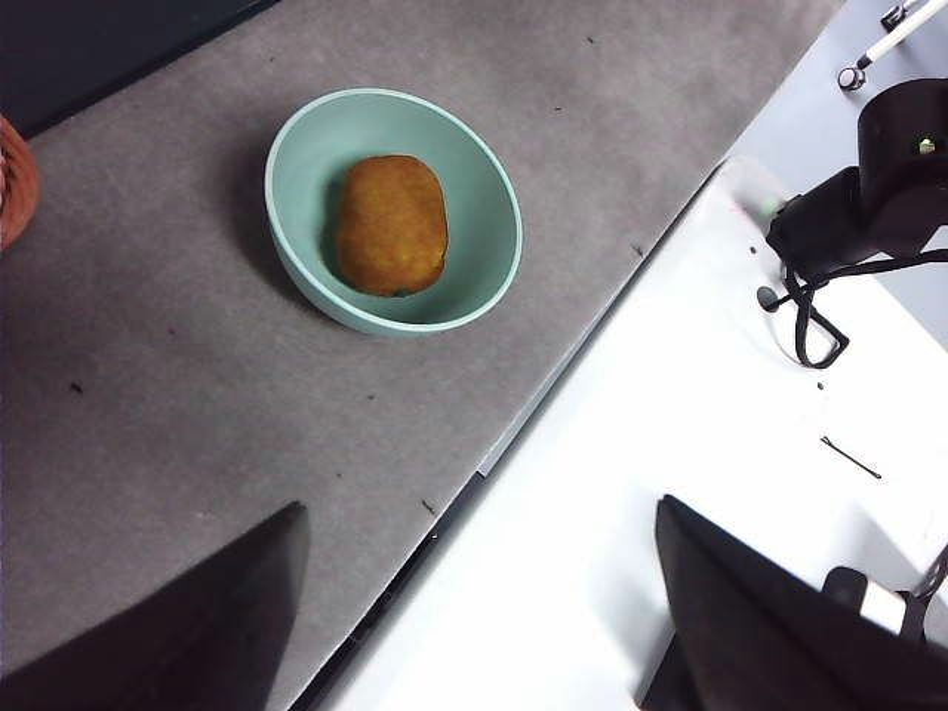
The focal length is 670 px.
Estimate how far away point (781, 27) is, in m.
0.59
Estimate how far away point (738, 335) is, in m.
0.45
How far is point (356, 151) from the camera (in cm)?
34.5
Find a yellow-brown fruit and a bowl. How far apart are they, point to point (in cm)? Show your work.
Yellow-brown fruit: at (391, 224), depth ≈ 31.0 cm
Bowl: at (296, 208), depth ≈ 33.0 cm
Difference in the image plane ≈ 5.0 cm
Depth difference = 33.0 − 31.0 = 2.0 cm
Total distance = √(difference in the image plane² + depth difference²) = √(5.0² + 2.0²) = 5.4 cm
